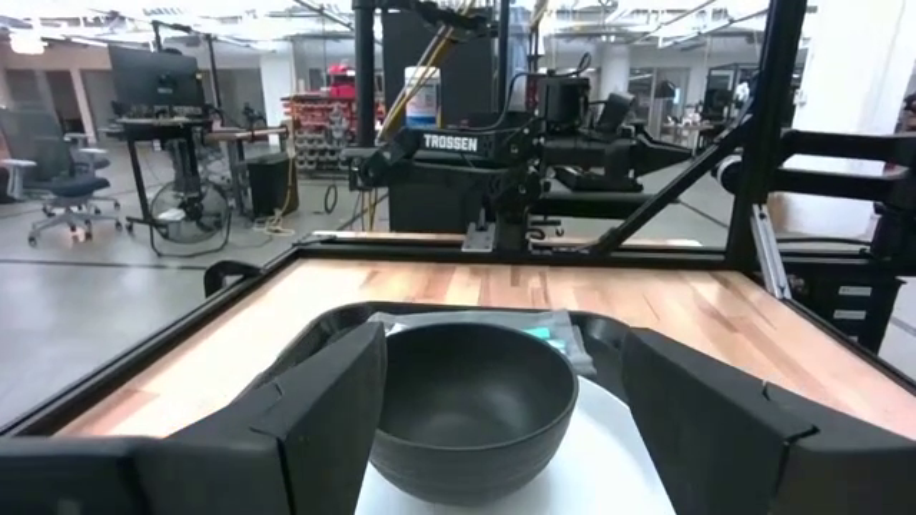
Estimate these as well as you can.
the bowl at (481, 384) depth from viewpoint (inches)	14
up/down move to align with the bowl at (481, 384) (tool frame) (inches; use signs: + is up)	-6
